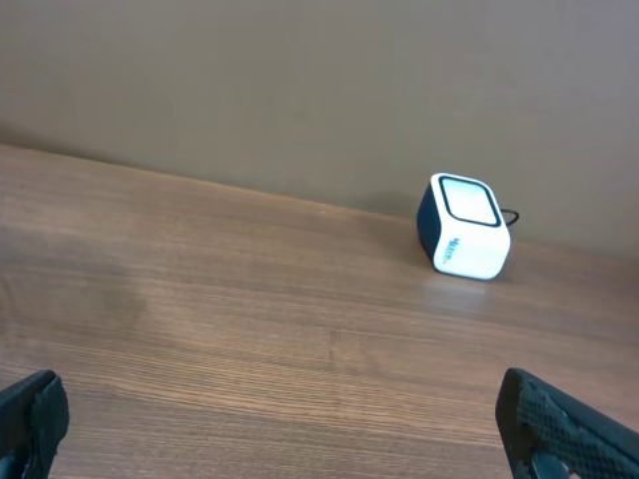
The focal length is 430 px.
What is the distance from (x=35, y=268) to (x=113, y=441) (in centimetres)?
19.5

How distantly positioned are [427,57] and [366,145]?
13.5cm

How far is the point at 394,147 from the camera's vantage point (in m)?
0.62

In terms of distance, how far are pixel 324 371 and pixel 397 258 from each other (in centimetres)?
23.2

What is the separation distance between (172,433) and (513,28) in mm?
590

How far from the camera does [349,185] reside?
646mm

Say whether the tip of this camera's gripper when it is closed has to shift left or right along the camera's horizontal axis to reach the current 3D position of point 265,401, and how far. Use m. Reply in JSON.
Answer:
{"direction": "left", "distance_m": 0.030}

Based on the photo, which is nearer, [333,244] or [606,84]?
[333,244]

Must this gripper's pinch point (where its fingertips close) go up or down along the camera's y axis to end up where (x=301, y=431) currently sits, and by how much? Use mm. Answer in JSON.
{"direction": "down", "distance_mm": 97}

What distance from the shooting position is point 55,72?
0.53 m

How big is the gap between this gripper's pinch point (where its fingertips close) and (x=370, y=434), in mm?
240

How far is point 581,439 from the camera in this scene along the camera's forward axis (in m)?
0.07

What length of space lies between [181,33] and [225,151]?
158 millimetres

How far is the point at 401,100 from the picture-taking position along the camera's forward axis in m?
0.59

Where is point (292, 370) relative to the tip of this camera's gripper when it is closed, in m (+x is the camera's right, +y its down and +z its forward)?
(-0.013, 0.069, 0.245)

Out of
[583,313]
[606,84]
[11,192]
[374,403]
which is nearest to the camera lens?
[374,403]

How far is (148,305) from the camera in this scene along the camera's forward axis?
0.36 metres

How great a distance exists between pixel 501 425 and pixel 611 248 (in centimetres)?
76.9

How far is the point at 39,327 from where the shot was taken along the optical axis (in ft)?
1.01

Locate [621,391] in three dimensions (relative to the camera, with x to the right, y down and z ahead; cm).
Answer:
(28.1, 14.3, 42.5)

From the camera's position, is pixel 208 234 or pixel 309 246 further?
pixel 309 246

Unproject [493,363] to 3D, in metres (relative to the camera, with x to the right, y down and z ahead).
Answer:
(0.159, 0.115, 0.411)

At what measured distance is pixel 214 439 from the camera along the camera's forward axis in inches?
10.60

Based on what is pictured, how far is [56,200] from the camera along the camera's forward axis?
1.526 ft

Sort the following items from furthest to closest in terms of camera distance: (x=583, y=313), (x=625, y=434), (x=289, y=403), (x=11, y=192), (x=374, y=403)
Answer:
(x=583, y=313), (x=11, y=192), (x=374, y=403), (x=289, y=403), (x=625, y=434)

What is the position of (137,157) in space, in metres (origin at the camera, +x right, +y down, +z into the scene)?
(-0.260, -0.117, 0.596)

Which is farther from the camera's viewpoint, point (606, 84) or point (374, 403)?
point (606, 84)
